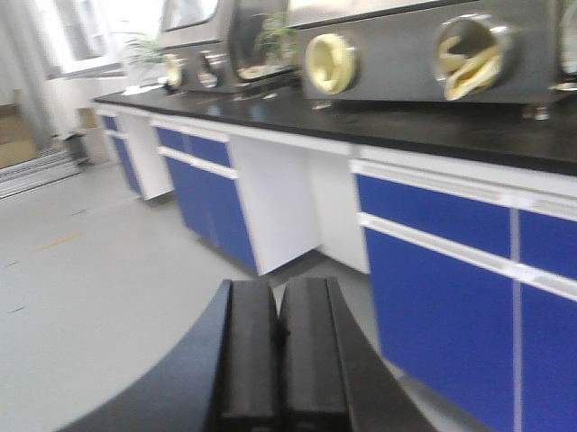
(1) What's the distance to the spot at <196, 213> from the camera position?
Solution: 2.22 meters
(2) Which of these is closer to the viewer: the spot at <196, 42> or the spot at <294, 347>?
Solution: The spot at <294, 347>
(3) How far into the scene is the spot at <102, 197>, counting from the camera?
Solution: 3.54 meters
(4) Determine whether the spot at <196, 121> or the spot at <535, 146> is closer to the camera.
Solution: The spot at <535, 146>
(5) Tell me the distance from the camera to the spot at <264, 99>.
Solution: 1.66 meters
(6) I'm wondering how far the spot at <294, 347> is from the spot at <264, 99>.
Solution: 1.61 meters
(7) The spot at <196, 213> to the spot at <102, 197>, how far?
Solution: 1.64 meters
